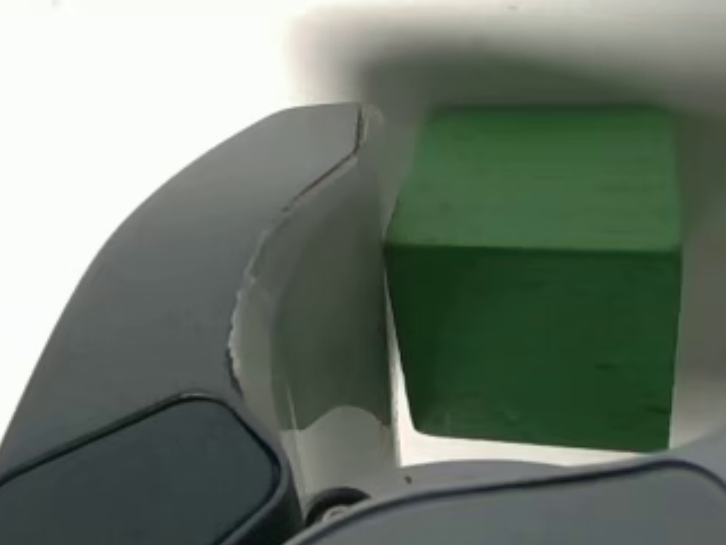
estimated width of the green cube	1.5 inches.
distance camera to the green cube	4.6 inches.
